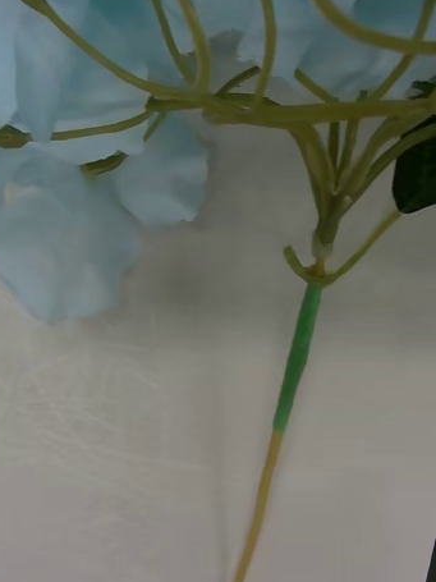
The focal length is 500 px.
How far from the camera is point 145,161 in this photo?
13.0cm

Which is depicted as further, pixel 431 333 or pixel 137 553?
pixel 137 553

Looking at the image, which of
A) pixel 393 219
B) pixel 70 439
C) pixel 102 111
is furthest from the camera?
pixel 70 439

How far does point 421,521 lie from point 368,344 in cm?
7.5

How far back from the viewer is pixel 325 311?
0.483 feet

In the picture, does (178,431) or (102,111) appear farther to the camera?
(178,431)

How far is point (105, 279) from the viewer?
0.14m

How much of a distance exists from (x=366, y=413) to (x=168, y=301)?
7.3 cm

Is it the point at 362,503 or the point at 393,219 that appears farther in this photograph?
the point at 362,503

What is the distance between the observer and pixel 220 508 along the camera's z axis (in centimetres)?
17.3

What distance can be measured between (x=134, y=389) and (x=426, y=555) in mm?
125

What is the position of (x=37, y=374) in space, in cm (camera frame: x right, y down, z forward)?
(-5.6, 2.6, 15.4)

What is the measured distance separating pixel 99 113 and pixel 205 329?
7.2 cm

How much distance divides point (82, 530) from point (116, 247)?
108 millimetres

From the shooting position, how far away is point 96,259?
0.455 ft

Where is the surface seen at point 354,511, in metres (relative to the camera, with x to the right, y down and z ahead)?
(0.048, 0.077, 0.174)

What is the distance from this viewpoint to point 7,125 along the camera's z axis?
0.313ft

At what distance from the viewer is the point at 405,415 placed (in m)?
0.16

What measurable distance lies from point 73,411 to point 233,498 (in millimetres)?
63

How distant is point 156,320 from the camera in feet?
0.48

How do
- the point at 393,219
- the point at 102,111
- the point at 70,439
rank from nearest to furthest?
1. the point at 102,111
2. the point at 393,219
3. the point at 70,439

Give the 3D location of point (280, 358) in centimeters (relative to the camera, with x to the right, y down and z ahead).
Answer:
(1.9, 2.1, 15.3)

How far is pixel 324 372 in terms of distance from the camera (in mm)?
155
